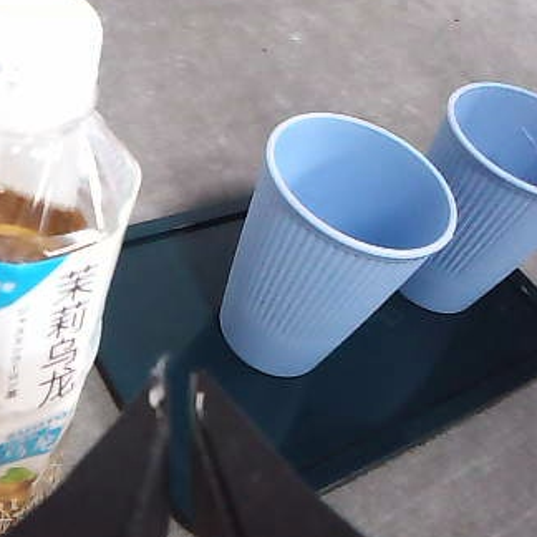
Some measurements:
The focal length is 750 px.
Is the tray located at (418, 370) left or right of the gripper, and by how much?
12.2 cm right
What's the forward offset of the cup located at (352, 208) from the fingertips along the tool axis?
about 23.3 cm
Test item: indicate whether the cup located at (352, 208) is located left or right of the gripper.
right
how far ahead of the gripper tips is the tray located at (418, 370) along its axis
about 23.7 cm
